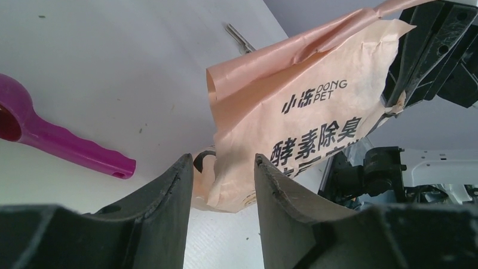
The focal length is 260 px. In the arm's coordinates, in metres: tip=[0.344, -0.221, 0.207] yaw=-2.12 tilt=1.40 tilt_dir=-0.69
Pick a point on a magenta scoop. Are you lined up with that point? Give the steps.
Magenta scoop: at (5, 117)
Going straight down, the gripper lands at: (223, 158)
Offset right in the picture ≈ -0.118 m
Offset up in the picture ≈ 0.062 m
Picture right, in the arm's axes = (cos(yaw), sin(yaw)) = (cos(-2.12), sin(-2.12)) = (-0.522, -0.853)
Picture up, in the arm's axes = (-sin(yaw), cos(yaw)) = (0.853, -0.522)
Move = offset right × picture right + offset up × picture up = -0.118 × (-0.522, -0.853) + 0.062 × (0.853, -0.522) = (0.114, 0.068) m
Target = tip + move = (0.344, -0.221) + (0.114, 0.068) = (0.458, -0.153) m
Length of the move = √(0.114² + 0.068²) = 0.133 m
Lined up (within 0.02 m)? 0.133 ≥ 0.02, so no
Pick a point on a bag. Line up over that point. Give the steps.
Bag: at (296, 92)
Going straight down, the gripper lands at: (223, 158)
Offset right in the picture ≈ 0.029 m
Offset up in the picture ≈ 0.039 m
Picture right, in the arm's axes = (cos(yaw), sin(yaw)) = (cos(-2.12), sin(-2.12)) = (-0.522, -0.853)
Picture up, in the arm's axes = (-sin(yaw), cos(yaw)) = (0.853, -0.522)
Move = offset right × picture right + offset up × picture up = 0.029 × (-0.522, -0.853) + 0.039 × (0.853, -0.522) = (0.018, -0.045) m
Target = tip + move = (0.344, -0.221) + (0.018, -0.045) = (0.362, -0.266) m
Length of the move = √(0.018² + (-0.045)²) = 0.048 m
Already lined up (within 0.02 m)? 0.048 ≥ 0.02, so no
